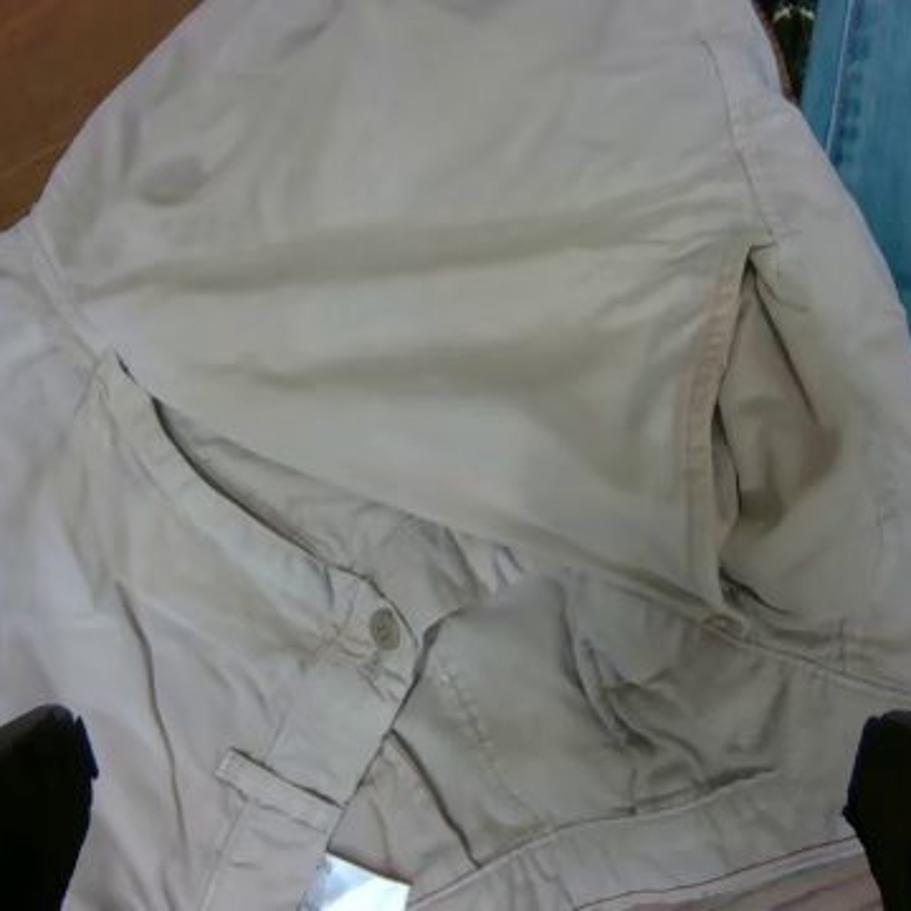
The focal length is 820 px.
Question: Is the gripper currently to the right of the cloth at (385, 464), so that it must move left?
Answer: Yes.

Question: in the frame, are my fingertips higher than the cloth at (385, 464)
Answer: No.

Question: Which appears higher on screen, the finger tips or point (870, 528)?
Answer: Point (870, 528).

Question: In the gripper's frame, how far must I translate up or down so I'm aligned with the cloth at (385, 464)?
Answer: Down 8.1 cm.

